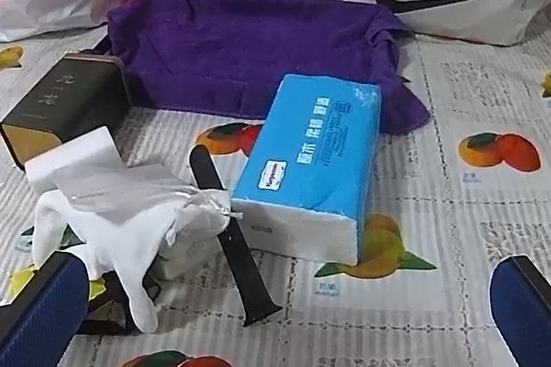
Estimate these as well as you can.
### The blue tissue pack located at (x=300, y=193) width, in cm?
Around 8.8 cm.

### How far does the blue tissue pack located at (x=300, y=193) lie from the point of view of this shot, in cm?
Around 31.5 cm.

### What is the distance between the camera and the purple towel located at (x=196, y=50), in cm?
Around 56.3 cm.

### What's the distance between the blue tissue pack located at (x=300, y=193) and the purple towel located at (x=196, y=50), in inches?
Around 12.0 in.

